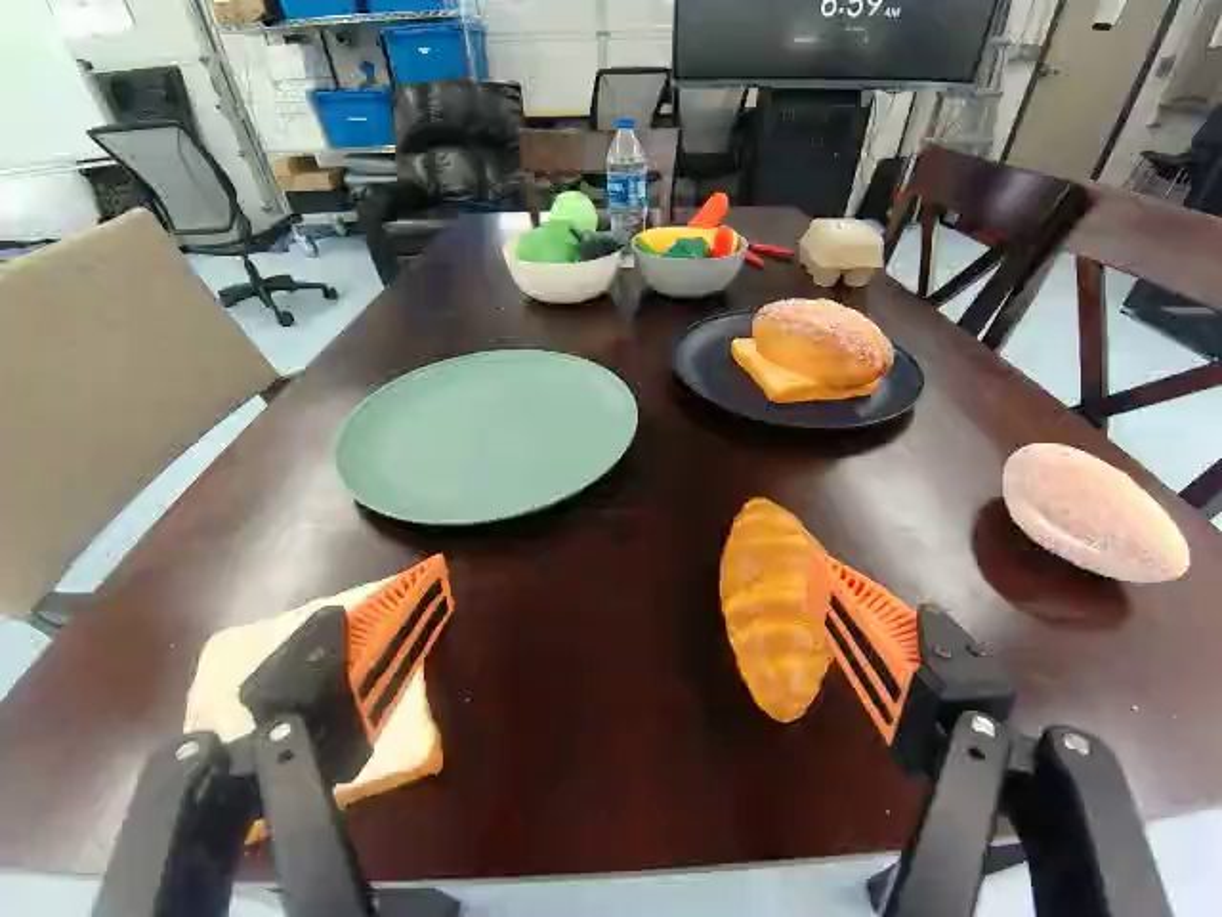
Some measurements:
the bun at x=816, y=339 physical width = 3 inches
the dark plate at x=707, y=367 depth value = 19 inches
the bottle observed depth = 24 inches
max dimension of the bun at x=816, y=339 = 5 inches
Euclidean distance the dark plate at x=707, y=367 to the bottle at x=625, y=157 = 14 inches
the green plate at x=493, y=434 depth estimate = 15 inches
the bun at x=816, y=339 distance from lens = 16 inches
